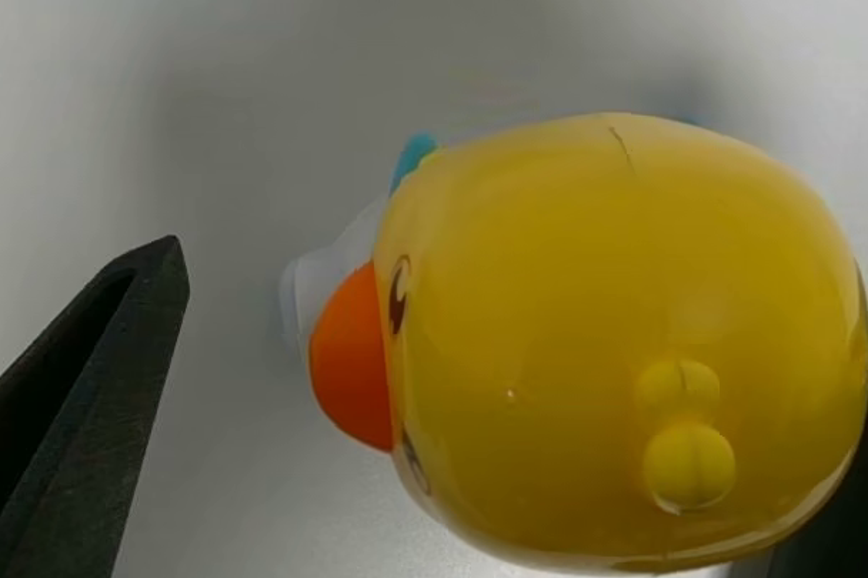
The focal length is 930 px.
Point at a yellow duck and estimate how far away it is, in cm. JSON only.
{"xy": [620, 344], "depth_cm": 8.0}
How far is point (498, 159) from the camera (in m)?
0.10
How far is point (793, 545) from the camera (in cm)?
18.1
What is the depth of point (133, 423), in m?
0.10
